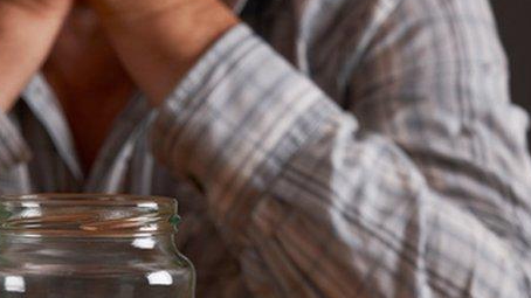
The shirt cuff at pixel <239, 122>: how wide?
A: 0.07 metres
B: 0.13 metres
A
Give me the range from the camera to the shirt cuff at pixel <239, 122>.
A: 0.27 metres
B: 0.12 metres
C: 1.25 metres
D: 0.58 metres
C
